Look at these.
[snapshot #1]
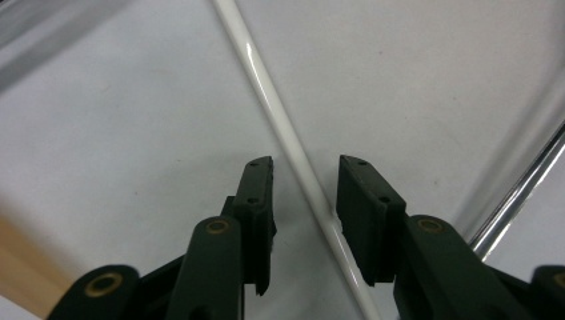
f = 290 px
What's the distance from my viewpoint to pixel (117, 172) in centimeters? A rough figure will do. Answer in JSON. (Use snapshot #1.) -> {"result_cm": 11}
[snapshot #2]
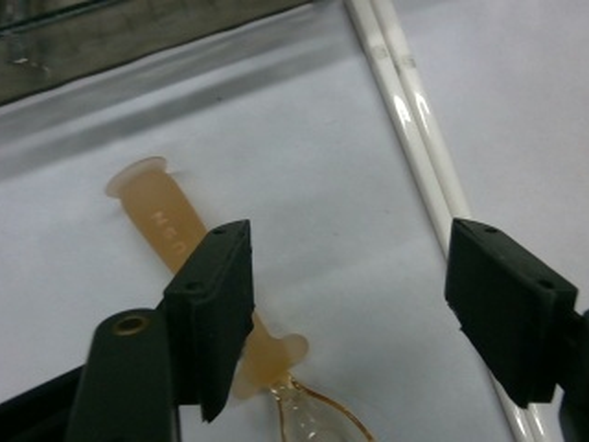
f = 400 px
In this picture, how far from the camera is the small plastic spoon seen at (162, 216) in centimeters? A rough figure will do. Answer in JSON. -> {"result_cm": 12}
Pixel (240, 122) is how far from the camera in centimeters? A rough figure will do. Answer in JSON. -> {"result_cm": 15}
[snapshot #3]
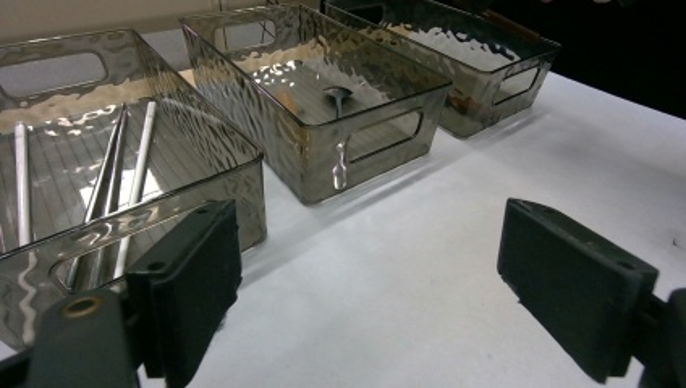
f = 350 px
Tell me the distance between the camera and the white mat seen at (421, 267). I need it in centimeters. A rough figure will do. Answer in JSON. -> {"result_cm": 25}
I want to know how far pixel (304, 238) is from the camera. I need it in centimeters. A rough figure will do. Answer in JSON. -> {"result_cm": 26}
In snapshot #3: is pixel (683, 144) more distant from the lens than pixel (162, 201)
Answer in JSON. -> {"result": true}
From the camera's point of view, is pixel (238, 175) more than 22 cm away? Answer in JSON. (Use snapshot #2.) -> {"result": false}
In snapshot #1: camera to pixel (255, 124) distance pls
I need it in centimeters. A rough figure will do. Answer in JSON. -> {"result_cm": 11}
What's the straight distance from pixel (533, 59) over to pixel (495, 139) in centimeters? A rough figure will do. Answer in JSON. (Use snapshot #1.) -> {"result_cm": 4}
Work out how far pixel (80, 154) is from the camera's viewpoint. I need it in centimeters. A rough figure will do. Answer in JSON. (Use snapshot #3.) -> {"result_cm": 31}
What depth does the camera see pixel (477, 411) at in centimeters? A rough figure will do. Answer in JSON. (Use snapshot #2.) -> {"result_cm": 13}
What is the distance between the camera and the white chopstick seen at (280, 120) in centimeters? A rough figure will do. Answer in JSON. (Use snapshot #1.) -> {"result_cm": 11}
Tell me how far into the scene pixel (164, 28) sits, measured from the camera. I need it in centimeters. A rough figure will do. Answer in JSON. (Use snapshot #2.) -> {"result_cm": 13}
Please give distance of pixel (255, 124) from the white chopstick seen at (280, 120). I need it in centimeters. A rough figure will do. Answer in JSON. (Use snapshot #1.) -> {"result_cm": 1}
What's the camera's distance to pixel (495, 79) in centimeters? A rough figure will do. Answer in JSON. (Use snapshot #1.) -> {"result_cm": 12}
